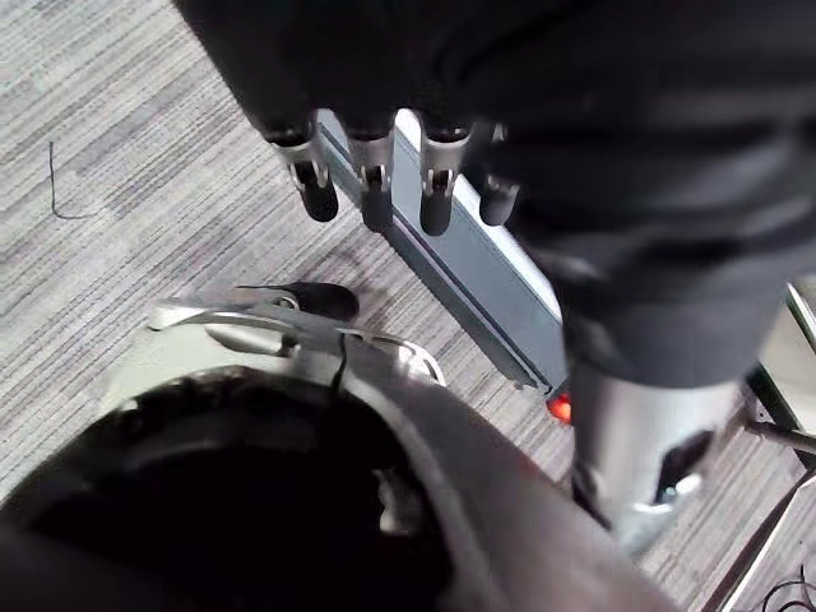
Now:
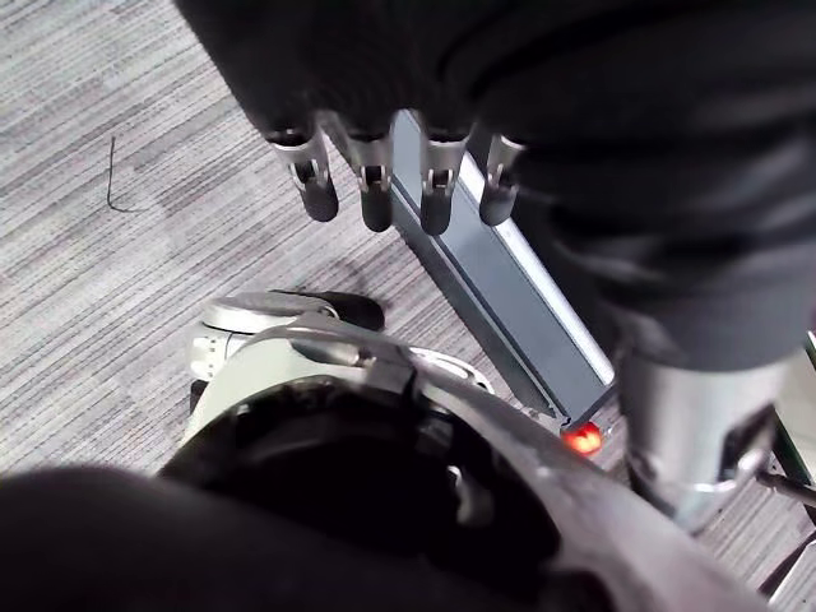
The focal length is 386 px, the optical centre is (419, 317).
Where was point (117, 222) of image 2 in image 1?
[66, 231]
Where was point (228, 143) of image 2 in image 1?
[173, 136]
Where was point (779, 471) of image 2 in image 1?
[767, 418]
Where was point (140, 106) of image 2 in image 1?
[75, 106]
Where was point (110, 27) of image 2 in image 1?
[33, 25]
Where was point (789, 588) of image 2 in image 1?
[784, 532]
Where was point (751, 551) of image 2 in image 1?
[745, 498]
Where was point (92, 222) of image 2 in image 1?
[39, 233]
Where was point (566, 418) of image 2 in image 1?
[548, 387]
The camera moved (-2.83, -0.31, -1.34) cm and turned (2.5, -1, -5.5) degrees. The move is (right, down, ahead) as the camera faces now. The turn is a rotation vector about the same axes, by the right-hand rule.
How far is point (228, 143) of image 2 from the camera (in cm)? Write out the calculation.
Match in image 1: (173, 136)
Lens distortion: small
With the camera's turn undone = (173, 136) rotated by (-2.5, 1, 5.5) degrees = (204, 136)
Parallax in x = 204 - 228 = -24 px
Pixels from centre = 204 - 419 = -215 px
Depth = (focal length * move right - pixels from centre * move ahead) / parallax = (386 * (-2.83) - (-215) * (-1.34)) / (-24) = (-1092.38 - 288.1) / (-24) = -1380.48 / (-24) = 57.5 cm
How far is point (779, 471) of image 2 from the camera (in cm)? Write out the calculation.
Match in image 1: (767, 418)
Lens distortion: small
With the camera's turn undone = (767, 418) rotated by (-2.5, 1, 5.5) degrees = (772, 472)
Parallax in x = 772 - 779 = -7 px, too small to triangulate
Depth ≈ 75.8 cm
